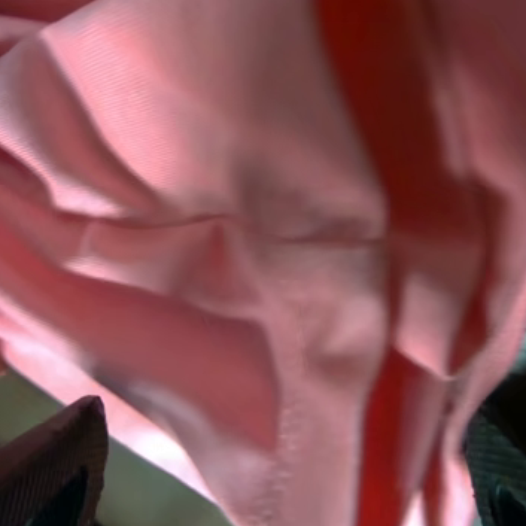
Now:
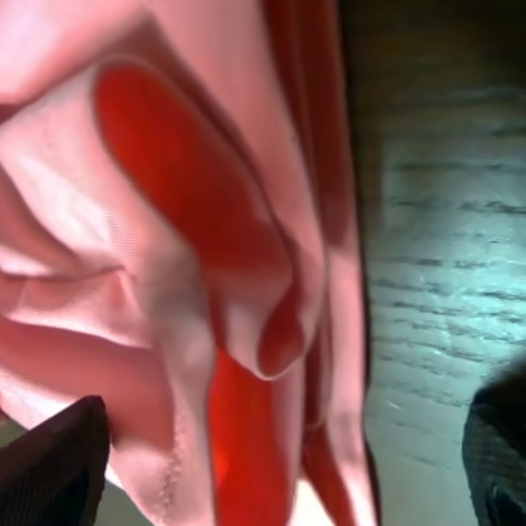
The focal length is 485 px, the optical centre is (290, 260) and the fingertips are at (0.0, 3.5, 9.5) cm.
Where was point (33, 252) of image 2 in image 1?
[100, 187]
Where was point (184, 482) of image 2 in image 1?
[295, 492]
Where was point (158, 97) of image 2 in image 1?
out of view
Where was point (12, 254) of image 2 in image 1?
[72, 186]
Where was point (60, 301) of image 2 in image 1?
[133, 253]
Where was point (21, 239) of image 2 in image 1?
[85, 168]
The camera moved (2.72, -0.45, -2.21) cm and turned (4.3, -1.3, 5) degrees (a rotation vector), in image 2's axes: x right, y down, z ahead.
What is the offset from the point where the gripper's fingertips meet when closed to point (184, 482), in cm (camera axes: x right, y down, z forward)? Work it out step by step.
Match in image 1: (295, 492)
Lens distortion: small
Corrected for the turn = (295, 492) rotated by (-4.3, 1.3, -5) degrees = (329, 537)
Disparity in x = 329 - 184 = 145 px
Pixels from centre = 329 - 290 = 39 px
Depth = (focal length * move right - pixels from centre * move ahead) / disparity = (485 * 2.72 - 39 * (-2.21)) / 145 = (1319.2 - (-86.19)) / 145 = 1405.39 / 145 = 9.7 cm
Right of the camera = (x - centre x) * depth / focal length = (184 - 290) * 9.7 / 485 = -2.1 cm
Down from the camera = (y - centre y) * depth / focal length = (482 - 260) * 9.7 / 485 = 4.4 cm
Offset = (right, down, depth) - fingertips = (-2.1, 4.4, 9.7) - (0.0, 3.5, 9.5) = (-2.1, 0.9, 0.2) cm
Between the fingers? maybe
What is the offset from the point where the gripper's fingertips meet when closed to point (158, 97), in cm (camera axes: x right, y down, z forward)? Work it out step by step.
Match in image 1: out of view, so can't triangulate
Depth by eye: about 7.5 cm
Right of the camera = (x - centre x) * depth / focal length = (158 - 290) * 7.5 / 485 = -2.0 cm
Down from the camera = (y - centre y) * depth / focal length = (97 - 260) * 7.5 / 485 = -2.5 cm
Offset = (right, down, depth) - fingertips = (-2.0, -2.5, 7.5) - (0.0, 3.5, 9.5) = (-2.0, -6.0, -2.0) cm
Between the fingers? no
